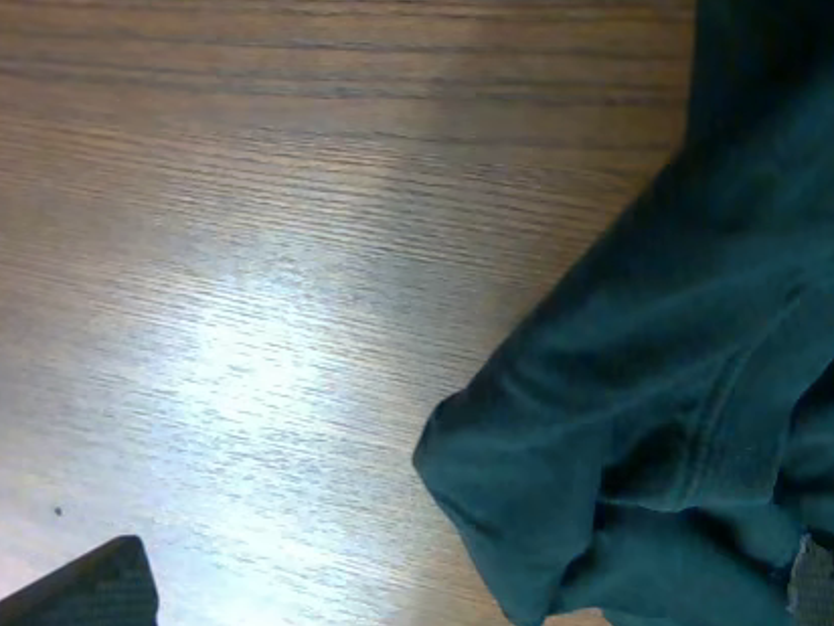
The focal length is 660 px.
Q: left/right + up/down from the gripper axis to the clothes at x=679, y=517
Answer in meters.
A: The sideways and vertical offset from the gripper's axis to the clothes at x=679, y=517 is 0.060 m right and 0.061 m down.
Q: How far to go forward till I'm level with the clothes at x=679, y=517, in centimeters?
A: The gripper's remaining advance to be level with the clothes at x=679, y=517 is 7.9 cm.
